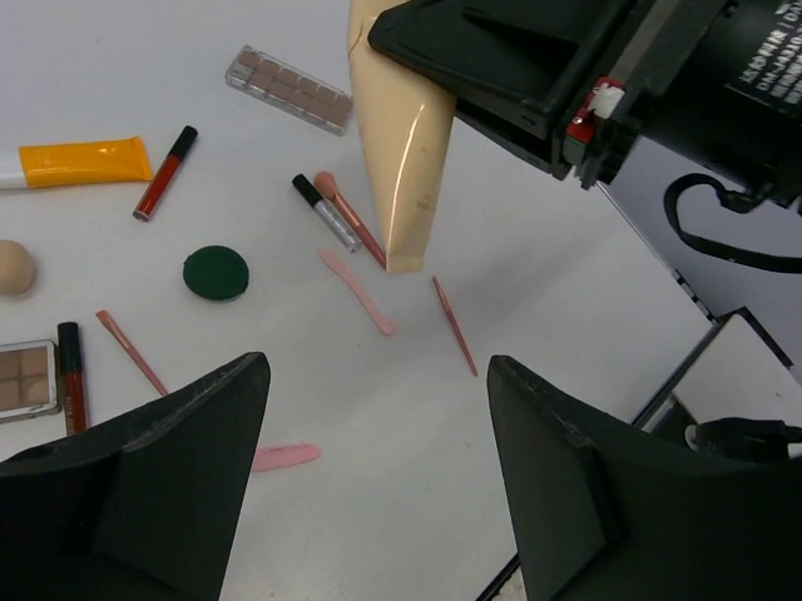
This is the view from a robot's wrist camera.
Query: Which direction, right or left, gets the palette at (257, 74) over to the beige tube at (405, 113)?
Result: right
Query: Looking at the beige tube, would the palette have to come closer to the camera or go farther from it to end up there?
Result: closer
